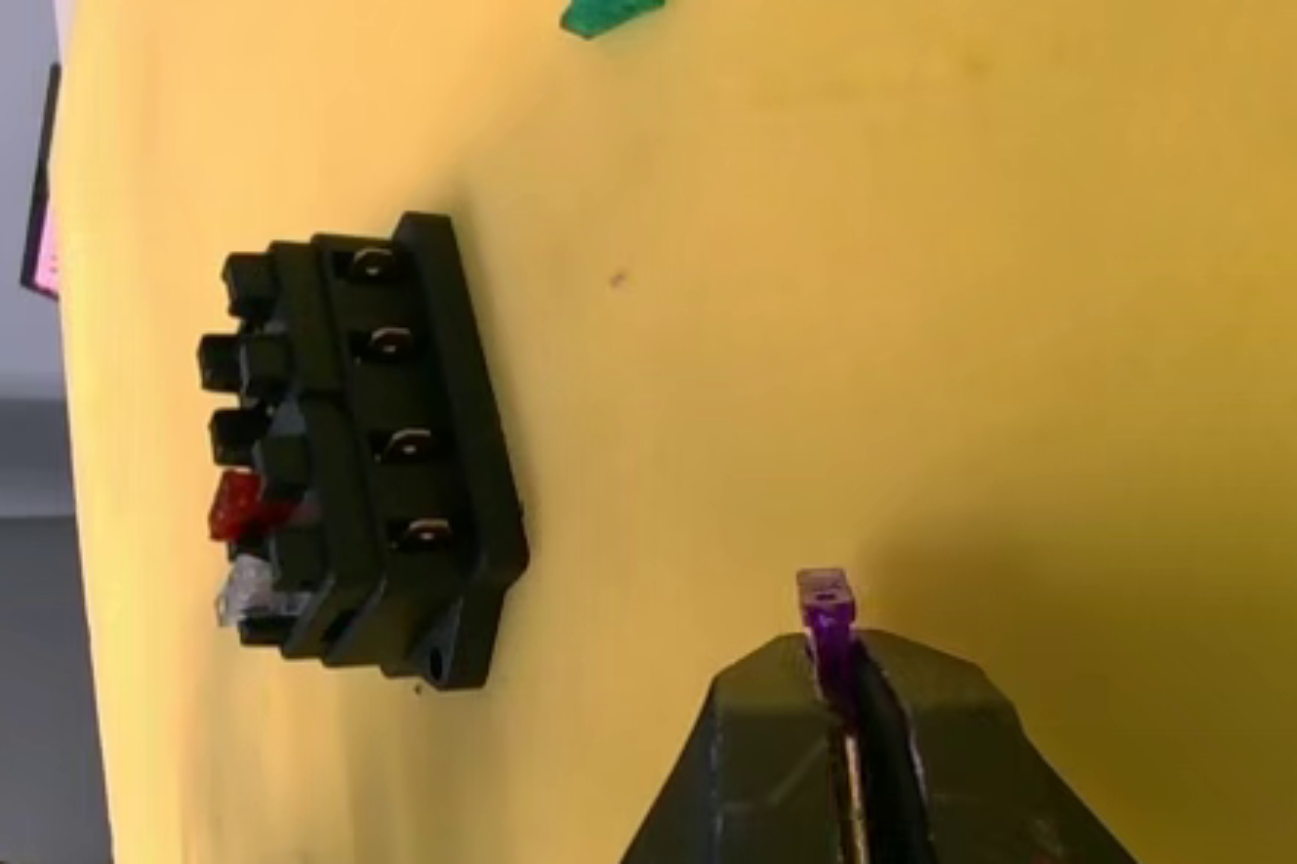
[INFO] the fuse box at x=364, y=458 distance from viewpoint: 17.5 centimeters
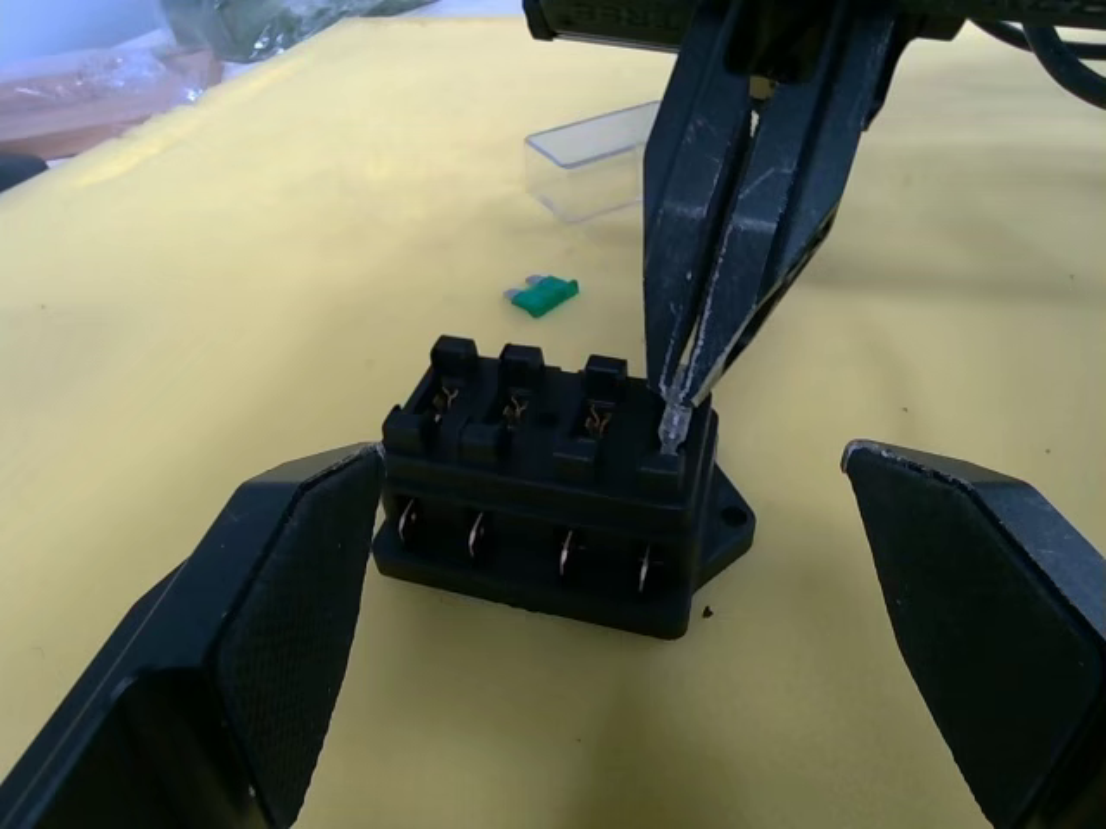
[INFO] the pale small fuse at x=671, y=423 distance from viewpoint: 11.9 centimeters
